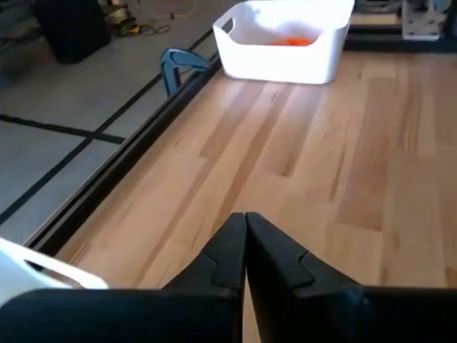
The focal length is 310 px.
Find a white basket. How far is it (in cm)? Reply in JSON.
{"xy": [267, 20], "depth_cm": 55.2}
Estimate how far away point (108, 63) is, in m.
3.01
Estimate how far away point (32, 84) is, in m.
2.87
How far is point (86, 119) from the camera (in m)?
2.25
